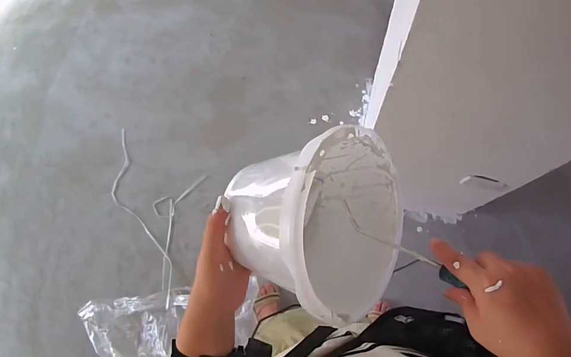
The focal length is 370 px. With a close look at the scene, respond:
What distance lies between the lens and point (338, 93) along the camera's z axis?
163.2 cm

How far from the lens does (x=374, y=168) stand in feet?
1.22

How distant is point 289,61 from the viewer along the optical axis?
165.5cm

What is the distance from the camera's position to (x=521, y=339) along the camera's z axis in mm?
218

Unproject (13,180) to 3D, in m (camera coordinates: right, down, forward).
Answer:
(-1.504, -0.004, 1.587)

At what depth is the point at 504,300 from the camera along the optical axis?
0.768 ft

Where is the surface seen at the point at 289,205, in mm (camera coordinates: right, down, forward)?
(3, 19, 261)

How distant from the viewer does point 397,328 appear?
0.38 m

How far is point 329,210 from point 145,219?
3.973 feet

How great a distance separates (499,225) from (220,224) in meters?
1.43

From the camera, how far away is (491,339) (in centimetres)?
24.0

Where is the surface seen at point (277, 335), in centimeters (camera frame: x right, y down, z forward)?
(-1.7, 25.5, 55.6)

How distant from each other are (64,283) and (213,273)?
1.53 meters

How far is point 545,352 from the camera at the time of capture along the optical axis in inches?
8.12

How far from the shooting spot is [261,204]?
1.028ft
